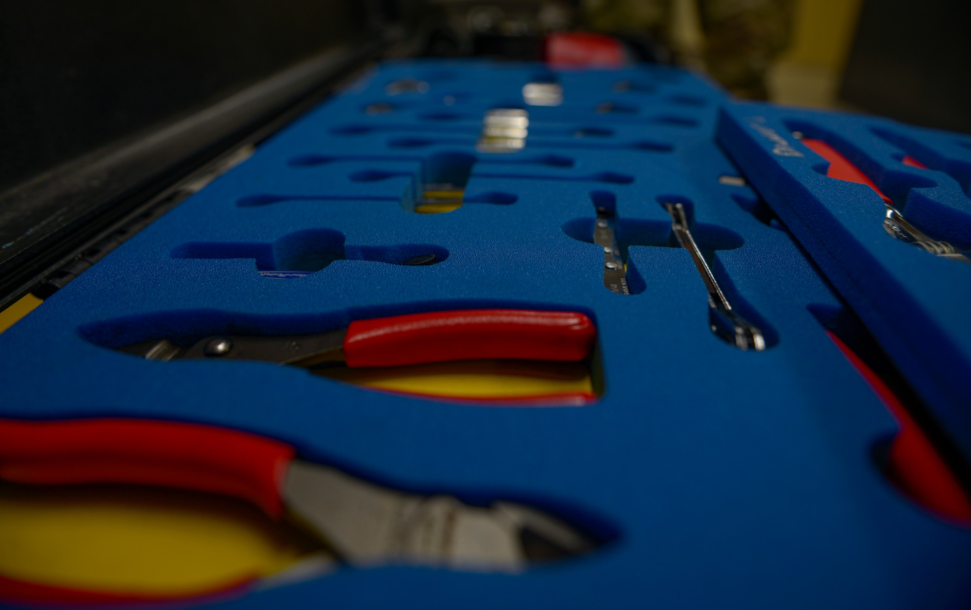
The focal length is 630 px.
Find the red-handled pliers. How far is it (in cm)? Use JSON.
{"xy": [404, 340], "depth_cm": 24.2}
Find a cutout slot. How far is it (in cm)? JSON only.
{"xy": [309, 252], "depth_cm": 32.7}
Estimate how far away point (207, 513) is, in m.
0.204
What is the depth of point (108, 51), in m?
0.376
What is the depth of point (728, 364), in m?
0.222
